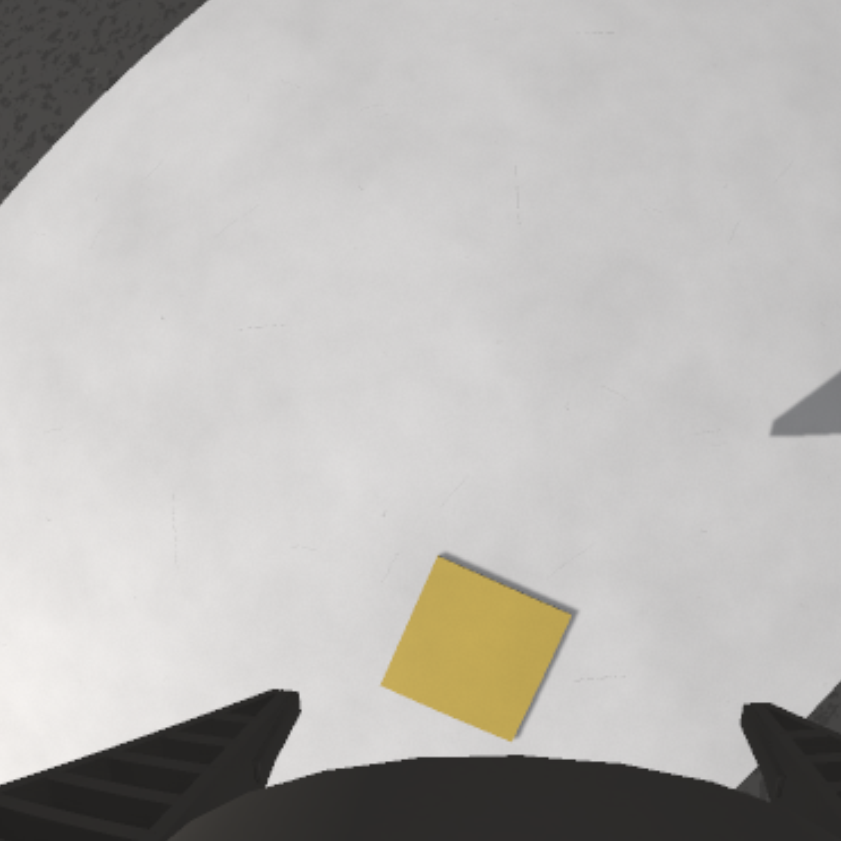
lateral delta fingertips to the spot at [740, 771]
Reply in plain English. 8 centimetres right to line up with the spot at [740, 771].
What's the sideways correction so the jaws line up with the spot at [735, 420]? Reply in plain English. Maybe 7 centimetres right.
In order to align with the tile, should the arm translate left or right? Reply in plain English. Left.
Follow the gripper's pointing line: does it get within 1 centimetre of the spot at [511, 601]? No.
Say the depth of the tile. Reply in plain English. The tile sits about 24 centimetres away.
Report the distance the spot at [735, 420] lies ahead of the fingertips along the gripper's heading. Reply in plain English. About 13 centimetres.
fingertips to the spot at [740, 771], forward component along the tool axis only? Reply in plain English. About 10 centimetres along the axis.
